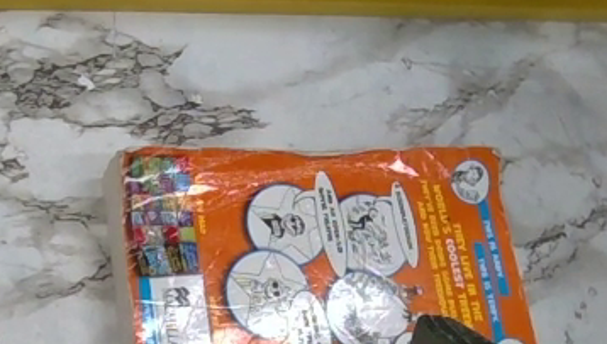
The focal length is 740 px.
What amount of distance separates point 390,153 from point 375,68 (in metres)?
0.078

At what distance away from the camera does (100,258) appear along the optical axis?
32.1 cm

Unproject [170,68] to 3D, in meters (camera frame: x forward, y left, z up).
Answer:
(0.375, 0.068, 0.052)

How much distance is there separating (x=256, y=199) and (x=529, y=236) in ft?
0.568

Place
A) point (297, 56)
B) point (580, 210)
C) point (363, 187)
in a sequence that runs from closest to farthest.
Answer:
point (363, 187)
point (297, 56)
point (580, 210)

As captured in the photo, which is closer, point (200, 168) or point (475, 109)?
point (200, 168)

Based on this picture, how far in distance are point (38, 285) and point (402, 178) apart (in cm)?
17.9

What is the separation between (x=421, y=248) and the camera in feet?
1.169

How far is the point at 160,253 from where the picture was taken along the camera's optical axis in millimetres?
304

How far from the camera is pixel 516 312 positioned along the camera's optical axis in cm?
36.4

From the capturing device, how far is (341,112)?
0.405m

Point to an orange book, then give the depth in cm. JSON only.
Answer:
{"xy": [322, 292], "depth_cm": 32.7}

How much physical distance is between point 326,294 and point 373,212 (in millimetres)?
49

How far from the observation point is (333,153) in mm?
353

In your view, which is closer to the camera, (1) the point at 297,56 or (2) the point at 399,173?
(2) the point at 399,173

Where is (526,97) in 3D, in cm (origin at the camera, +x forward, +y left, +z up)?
(46.4, -13.3, 4.4)

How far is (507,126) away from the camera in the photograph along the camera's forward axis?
448mm

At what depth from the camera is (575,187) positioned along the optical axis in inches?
17.68
